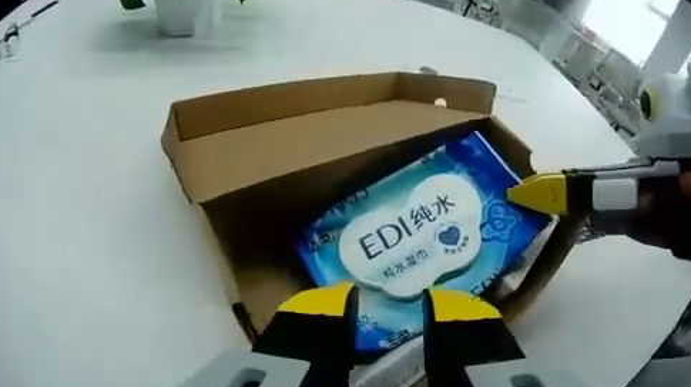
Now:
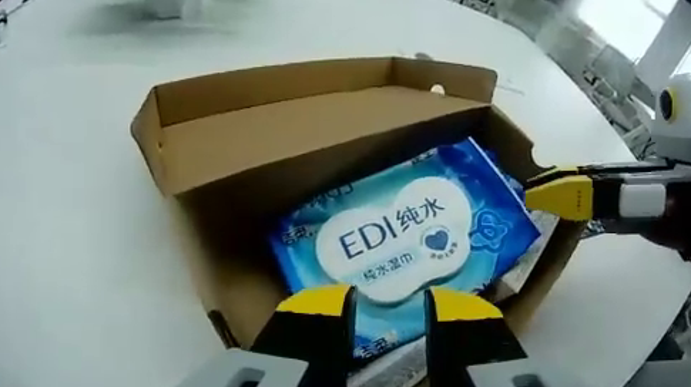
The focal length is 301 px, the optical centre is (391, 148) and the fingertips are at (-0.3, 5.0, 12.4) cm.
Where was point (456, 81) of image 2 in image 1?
[457, 94]
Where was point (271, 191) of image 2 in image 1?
[292, 198]
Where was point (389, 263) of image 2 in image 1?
[406, 261]
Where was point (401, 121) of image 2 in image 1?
[407, 133]
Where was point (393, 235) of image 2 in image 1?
[409, 233]
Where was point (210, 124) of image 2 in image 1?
[228, 138]
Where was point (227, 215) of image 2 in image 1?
[250, 221]
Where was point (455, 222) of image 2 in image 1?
[466, 217]
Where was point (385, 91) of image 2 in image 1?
[392, 105]
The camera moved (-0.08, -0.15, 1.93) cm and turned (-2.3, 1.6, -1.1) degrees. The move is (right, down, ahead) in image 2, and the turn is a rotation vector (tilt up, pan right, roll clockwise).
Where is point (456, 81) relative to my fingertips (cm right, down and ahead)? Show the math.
Match in image 1: (457, 94)
Lens distortion: small
Corrected for the turn = (457, 94) rotated by (2.3, -1.6, 1.1) degrees = (450, 83)
Disparity in x = 450 - 456 = -6 px, too small to triangulate
Depth by eye: about 33.1 cm
Right of the camera: about 7.4 cm
Down from the camera: about -7.6 cm
From the fingertips = (right, down, depth) - fingertips = (7.4, -7.6, 33.1) - (-0.3, 5.0, 12.4) = (7.7, -12.6, 20.7) cm
Between the fingers? no
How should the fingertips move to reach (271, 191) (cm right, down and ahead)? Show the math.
Match in image 1: (292, 198)
Lens distortion: small
Corrected for the turn = (292, 198) rotated by (2.3, -1.6, 1.1) degrees = (282, 184)
Disparity in x = 282 - 271 = 11 px
Pixels from centre = 282 - 391 = -109 px
Depth = (focal length * move right - pixels from centre * move ahead) / disparity = (301 * (-0.08) - (-109) * 1.93) / 11 = (-24.08 - (-210.37)) / 11 = 186.29 / 11 = 16.9 cm
Right of the camera: about -7.2 cm
Down from the camera: about 2.6 cm
From the fingertips = (right, down, depth) - fingertips = (-7.2, 2.6, 16.9) - (-0.3, 5.0, 12.4) = (-6.9, -2.4, 4.5) cm
Between the fingers? no
